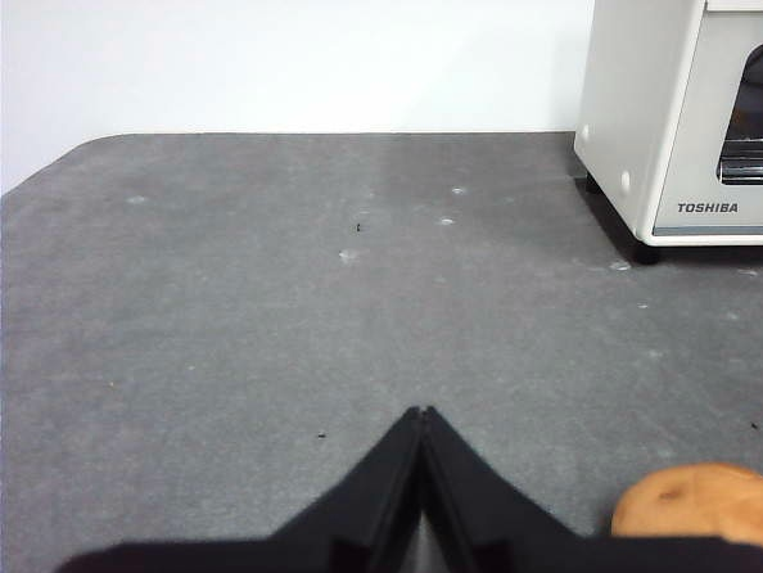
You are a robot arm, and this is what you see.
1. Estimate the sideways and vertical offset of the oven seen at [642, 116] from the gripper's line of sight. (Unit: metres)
0.152 m right / 0.054 m up.
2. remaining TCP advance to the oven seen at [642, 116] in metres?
0.320 m.
